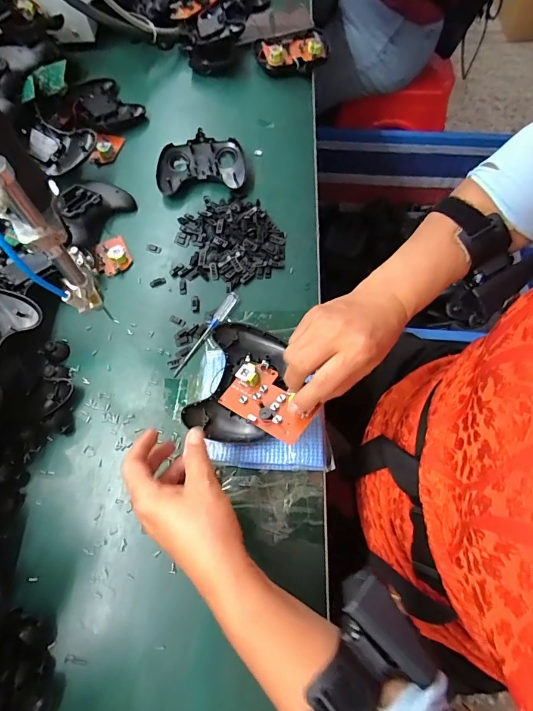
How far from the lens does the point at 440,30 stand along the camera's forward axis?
924mm

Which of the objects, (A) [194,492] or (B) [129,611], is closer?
(A) [194,492]

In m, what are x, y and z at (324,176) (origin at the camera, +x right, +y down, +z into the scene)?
(0.179, -0.556, 1.201)

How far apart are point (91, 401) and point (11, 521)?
0.137 meters

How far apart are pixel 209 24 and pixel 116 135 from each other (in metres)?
0.261

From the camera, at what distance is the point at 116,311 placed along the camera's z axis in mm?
465

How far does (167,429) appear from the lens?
0.407 metres

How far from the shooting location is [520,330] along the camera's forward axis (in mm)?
242

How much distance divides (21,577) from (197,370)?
25.1 centimetres

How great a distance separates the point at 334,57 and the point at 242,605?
3.734 feet

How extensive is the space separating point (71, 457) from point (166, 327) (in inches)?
6.75

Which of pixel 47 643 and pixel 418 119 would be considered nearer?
pixel 47 643

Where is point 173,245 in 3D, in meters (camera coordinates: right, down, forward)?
(-0.121, -0.143, 0.503)

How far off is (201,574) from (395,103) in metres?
1.215

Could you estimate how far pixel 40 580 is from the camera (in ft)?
1.173

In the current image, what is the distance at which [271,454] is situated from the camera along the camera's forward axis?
377 mm

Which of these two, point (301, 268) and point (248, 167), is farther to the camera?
point (248, 167)

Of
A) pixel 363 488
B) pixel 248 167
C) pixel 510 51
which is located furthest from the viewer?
pixel 510 51

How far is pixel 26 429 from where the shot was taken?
399 millimetres

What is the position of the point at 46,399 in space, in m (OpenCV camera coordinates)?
(-0.239, 0.048, 0.420)

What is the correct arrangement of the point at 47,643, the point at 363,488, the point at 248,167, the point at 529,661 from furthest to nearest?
the point at 248,167 > the point at 363,488 > the point at 47,643 > the point at 529,661

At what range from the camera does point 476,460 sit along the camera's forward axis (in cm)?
24.5

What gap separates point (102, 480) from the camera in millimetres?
390
